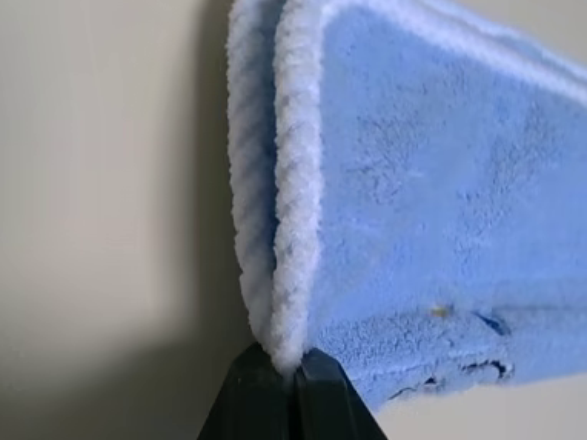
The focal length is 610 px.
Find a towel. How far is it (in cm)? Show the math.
Location: (461, 211)
Edges: (470, 13), (470, 385)
Span in pixels = 385 - 13 = 372 px
Actual span: about 9.5 cm
Distance = focal length * actual span / span in pixels = 610 * 9.5 / 372 = 15.6 cm
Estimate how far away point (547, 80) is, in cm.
16.5
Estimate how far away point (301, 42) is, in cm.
11.5
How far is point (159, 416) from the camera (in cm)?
13.8
